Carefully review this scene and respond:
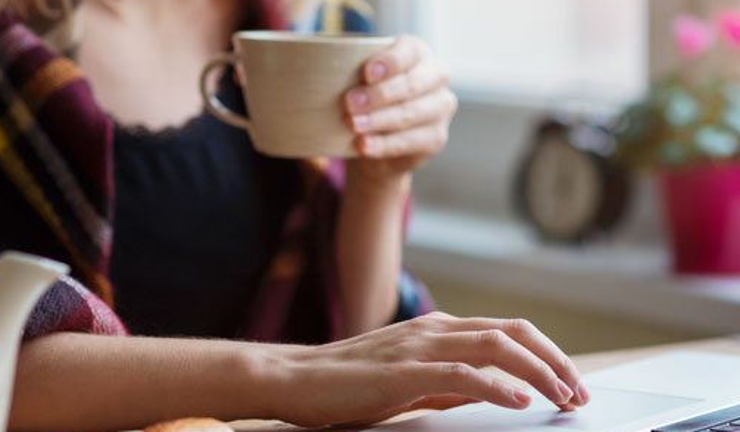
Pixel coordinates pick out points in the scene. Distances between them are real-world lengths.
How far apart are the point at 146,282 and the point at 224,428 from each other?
27.8 inches

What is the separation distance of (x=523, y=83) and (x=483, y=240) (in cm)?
34

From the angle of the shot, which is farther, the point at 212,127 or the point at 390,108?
the point at 212,127

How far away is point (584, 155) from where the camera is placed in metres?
2.08

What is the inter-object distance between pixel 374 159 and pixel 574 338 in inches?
34.3

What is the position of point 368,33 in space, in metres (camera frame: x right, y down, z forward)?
(0.00, -0.20, 1.58)

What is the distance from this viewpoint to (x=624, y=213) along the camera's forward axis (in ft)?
6.93

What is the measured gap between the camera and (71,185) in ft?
4.19

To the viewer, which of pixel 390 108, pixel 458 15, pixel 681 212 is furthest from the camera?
pixel 458 15

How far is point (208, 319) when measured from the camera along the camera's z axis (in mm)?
1419

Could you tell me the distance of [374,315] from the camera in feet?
4.73

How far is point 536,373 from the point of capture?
81cm

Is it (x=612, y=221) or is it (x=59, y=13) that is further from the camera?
(x=612, y=221)

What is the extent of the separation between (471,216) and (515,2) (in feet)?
1.30

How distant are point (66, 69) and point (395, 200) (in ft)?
1.11

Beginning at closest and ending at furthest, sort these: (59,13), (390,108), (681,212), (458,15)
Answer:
(390,108) → (59,13) → (681,212) → (458,15)

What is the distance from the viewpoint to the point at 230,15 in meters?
1.49

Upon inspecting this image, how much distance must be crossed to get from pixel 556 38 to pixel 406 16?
45cm

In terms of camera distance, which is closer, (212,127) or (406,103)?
(406,103)

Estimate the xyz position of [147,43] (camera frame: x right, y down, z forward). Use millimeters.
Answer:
(-225, -175, 1436)

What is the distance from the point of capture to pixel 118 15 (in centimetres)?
143

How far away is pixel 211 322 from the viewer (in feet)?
4.66

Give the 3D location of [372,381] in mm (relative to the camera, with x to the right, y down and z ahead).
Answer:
(2, 95, 808)
